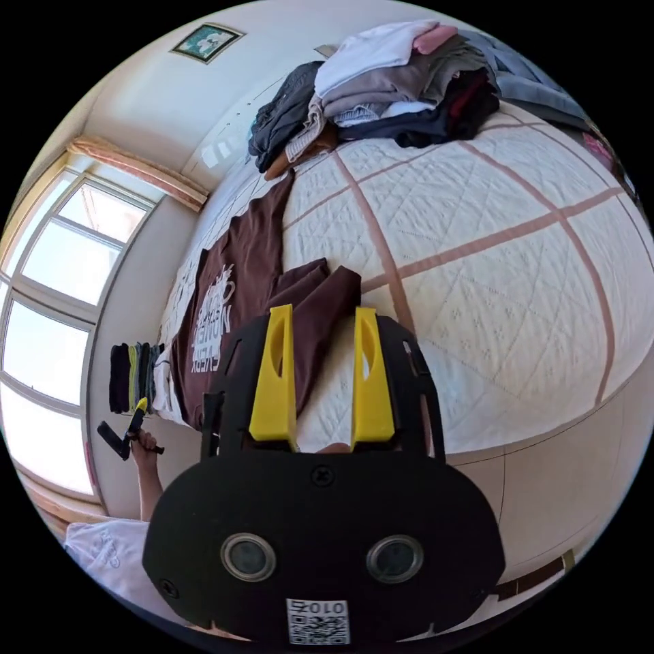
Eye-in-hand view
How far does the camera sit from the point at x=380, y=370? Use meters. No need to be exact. Around 0.08 m.
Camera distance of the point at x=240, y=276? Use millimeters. It's about 314 mm away.
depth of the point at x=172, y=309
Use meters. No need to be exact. Close to 0.76 m.
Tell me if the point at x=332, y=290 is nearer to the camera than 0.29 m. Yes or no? Yes
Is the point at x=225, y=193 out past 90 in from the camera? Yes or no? No
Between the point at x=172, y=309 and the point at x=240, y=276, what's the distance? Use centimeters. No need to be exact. They're about 76 cm apart.
